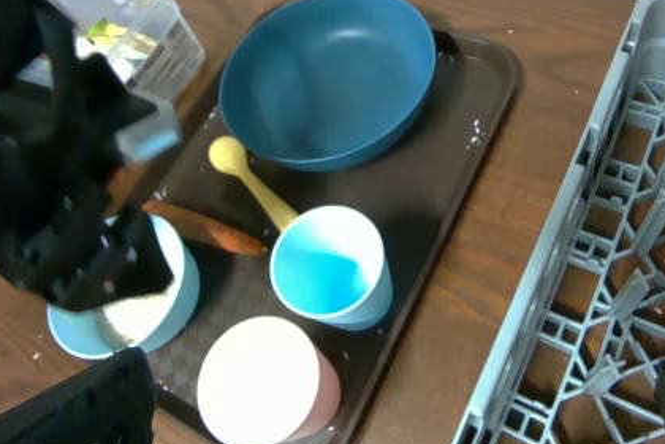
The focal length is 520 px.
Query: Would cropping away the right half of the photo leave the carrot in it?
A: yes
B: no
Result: A: yes
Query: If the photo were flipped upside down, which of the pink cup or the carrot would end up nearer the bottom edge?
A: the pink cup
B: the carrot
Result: B: the carrot
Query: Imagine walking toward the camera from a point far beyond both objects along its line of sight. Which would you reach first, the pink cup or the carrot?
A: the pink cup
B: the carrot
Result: B: the carrot
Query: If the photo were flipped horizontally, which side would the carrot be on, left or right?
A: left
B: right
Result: B: right
